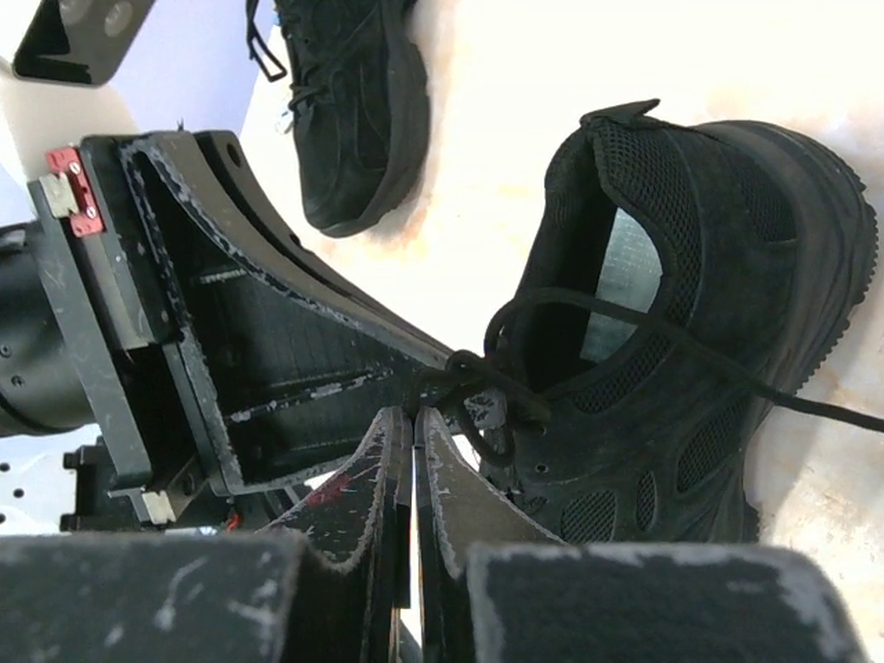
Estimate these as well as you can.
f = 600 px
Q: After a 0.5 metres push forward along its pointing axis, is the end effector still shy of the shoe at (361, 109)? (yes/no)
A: no
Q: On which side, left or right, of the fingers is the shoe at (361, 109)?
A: Easy: left.
